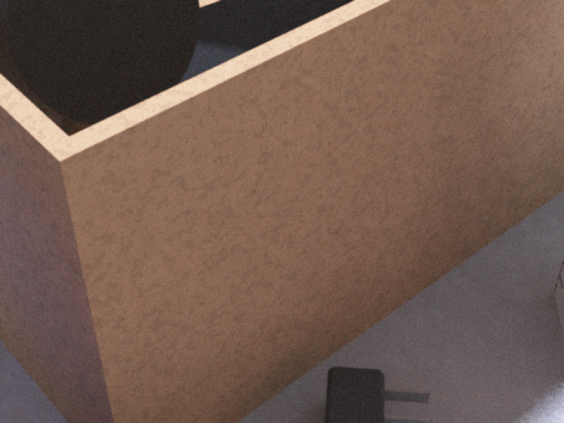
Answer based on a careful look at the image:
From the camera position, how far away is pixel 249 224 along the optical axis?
12.52 inches

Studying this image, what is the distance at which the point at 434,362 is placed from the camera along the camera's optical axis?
0.410m

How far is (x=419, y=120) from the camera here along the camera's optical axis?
0.355 metres

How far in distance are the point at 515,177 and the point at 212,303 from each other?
180 mm

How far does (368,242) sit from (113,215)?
0.451 feet

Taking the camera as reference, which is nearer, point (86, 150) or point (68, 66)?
point (86, 150)

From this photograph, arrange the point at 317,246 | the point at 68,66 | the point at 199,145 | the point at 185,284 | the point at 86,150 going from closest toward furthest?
the point at 86,150, the point at 199,145, the point at 185,284, the point at 68,66, the point at 317,246

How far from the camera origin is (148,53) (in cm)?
35.1

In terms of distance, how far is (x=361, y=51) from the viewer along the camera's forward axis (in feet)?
1.009

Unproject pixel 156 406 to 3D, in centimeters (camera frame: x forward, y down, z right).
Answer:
(34.1, 7.0, -4.5)

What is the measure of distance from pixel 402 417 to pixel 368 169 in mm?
96

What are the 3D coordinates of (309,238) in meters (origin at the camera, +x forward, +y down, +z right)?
(0.349, 0.010, 0.010)

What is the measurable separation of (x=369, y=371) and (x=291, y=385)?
4.3cm

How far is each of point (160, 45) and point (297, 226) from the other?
85 mm

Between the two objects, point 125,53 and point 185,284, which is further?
point 125,53

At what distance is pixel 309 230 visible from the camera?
0.346 meters

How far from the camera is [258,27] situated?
0.453m

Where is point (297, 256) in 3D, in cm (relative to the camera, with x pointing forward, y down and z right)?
(35.0, 1.6, 0.6)

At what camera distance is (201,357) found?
34.3cm

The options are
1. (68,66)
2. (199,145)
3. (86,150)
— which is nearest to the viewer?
(86,150)

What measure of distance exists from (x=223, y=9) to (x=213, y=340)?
195 mm

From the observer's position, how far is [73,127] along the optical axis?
1.639 ft

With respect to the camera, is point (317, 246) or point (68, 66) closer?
point (68, 66)
